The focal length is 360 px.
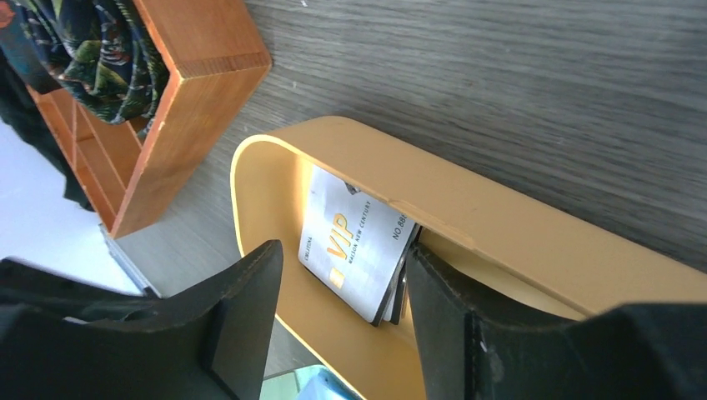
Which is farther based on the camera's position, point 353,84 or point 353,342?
point 353,342

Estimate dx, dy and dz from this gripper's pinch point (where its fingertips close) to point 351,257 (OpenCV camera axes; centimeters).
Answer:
(0.4, 0.7, 1.9)

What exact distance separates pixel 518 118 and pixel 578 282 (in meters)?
0.051

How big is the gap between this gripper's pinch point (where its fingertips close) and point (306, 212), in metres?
0.036

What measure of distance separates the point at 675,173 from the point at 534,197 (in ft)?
0.113

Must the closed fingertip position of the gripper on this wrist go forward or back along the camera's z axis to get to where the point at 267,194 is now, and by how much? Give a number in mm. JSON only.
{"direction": "forward", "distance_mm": 27}

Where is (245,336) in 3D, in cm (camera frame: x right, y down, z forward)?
(-2.8, 3.6, 9.8)

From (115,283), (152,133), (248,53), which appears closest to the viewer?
(248,53)

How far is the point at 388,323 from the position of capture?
0.178 m

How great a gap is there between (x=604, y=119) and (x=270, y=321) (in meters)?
0.119

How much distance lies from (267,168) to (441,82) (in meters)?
0.087

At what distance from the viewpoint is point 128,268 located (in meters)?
0.679

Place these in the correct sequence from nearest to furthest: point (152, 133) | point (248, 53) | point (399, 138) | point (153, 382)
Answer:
point (153, 382), point (399, 138), point (248, 53), point (152, 133)

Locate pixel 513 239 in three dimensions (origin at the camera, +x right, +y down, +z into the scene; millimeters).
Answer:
(43, 9, 94)

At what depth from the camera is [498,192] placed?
4.40 inches

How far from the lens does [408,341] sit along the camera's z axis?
0.172 m

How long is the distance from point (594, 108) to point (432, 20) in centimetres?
5.5

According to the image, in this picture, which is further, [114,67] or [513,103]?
[114,67]

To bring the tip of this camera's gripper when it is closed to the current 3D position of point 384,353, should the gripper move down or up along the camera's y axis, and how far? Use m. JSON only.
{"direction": "down", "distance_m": 0.051}

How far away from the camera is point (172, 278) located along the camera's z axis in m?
0.483

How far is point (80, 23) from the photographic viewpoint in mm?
140

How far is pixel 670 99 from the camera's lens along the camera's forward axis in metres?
0.084

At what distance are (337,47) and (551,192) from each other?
0.316 ft

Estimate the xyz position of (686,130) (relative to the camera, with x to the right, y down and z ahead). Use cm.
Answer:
(8.0, -1.8, 8.4)

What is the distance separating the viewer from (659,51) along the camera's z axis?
0.082 metres

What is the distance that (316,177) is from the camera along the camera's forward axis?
6.46 inches
